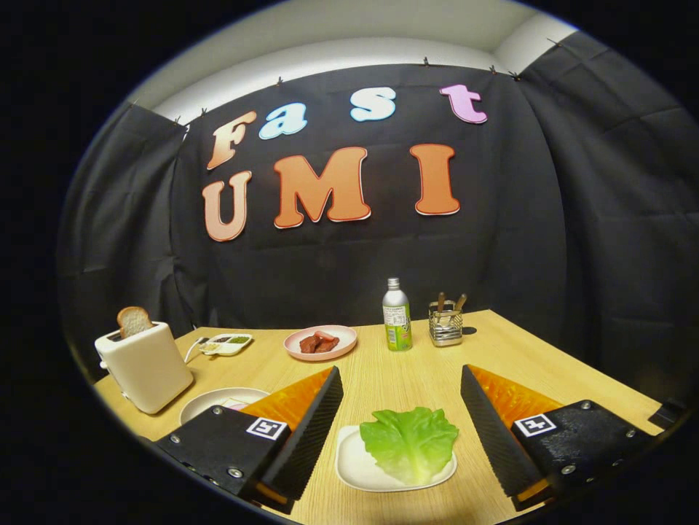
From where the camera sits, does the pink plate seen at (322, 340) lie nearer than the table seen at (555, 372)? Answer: No.
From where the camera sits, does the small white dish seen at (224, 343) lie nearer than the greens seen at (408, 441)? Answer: No.
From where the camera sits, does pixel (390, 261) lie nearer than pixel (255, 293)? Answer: Yes.
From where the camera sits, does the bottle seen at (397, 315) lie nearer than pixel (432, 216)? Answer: Yes.
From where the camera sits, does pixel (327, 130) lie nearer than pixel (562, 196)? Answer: No.
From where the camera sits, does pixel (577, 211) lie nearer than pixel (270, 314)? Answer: Yes.
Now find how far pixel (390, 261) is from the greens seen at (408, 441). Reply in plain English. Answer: Pixel (390, 261) lies at a distance from the greens seen at (408, 441) of about 26.4 inches.
